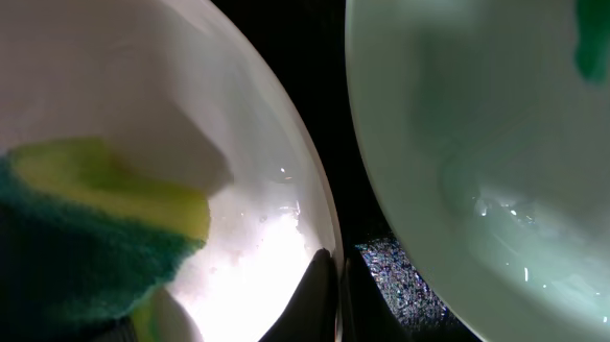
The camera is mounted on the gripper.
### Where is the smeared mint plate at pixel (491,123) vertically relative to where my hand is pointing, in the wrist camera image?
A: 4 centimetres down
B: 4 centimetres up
B

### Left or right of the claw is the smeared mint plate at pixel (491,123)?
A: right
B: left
A

